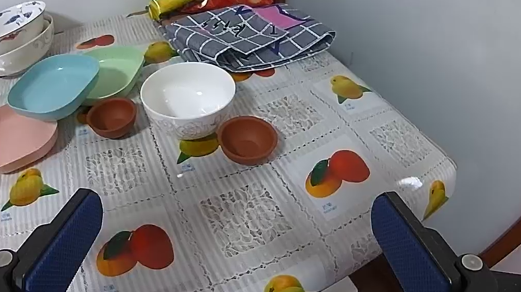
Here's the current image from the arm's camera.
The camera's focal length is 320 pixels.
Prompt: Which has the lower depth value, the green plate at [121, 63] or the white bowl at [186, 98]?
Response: white bowl

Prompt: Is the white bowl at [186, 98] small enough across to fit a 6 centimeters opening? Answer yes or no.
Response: No

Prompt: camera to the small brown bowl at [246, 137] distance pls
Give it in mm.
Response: 400

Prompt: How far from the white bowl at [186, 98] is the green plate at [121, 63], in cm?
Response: 17.7

